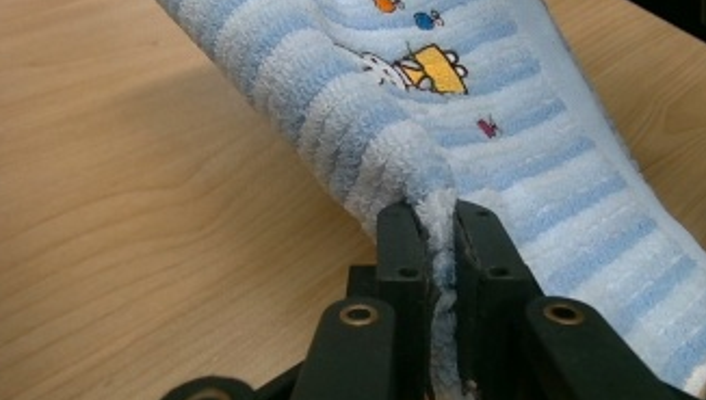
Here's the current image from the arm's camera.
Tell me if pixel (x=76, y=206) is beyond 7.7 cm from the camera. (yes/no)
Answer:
Yes
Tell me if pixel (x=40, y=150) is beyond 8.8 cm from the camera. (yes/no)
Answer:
Yes
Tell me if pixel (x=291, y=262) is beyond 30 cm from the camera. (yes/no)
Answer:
No
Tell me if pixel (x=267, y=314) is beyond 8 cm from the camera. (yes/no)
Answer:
Yes
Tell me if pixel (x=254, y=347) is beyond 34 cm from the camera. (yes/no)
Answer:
No
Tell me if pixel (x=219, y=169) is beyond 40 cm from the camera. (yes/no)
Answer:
No
